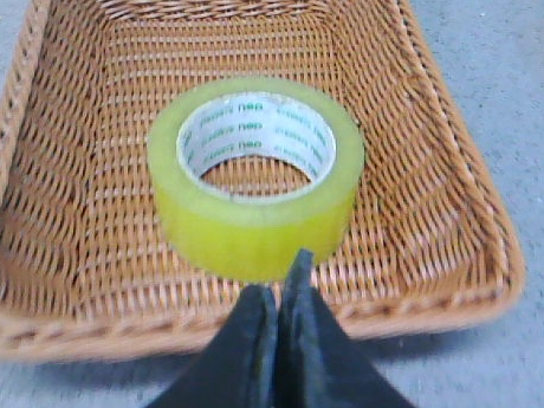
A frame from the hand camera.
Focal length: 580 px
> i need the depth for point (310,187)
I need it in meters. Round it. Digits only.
0.28
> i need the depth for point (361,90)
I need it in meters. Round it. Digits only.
0.39
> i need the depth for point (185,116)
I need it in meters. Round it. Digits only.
0.31
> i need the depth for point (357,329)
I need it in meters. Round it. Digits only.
0.23
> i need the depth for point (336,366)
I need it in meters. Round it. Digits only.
0.08
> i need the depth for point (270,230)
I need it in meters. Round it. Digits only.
0.26
